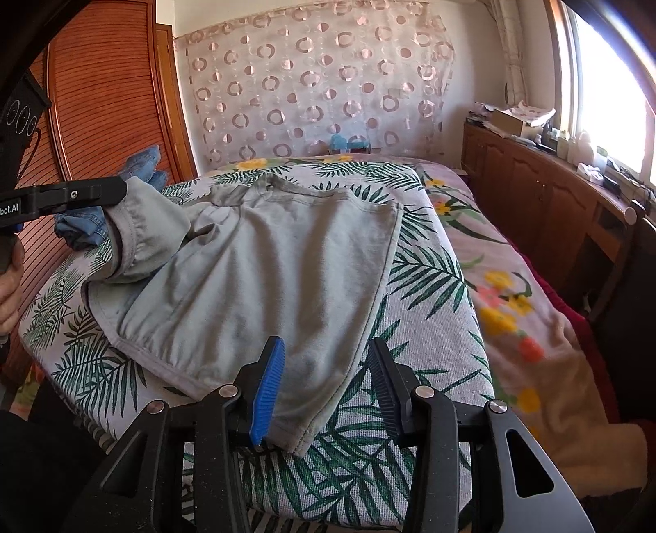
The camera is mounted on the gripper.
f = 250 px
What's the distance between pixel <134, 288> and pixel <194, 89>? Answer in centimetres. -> 260.0 centimeters
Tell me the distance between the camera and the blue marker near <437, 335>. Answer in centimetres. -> blue marker not found
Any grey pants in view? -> yep
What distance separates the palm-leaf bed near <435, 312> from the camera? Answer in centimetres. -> 14.8 centimeters
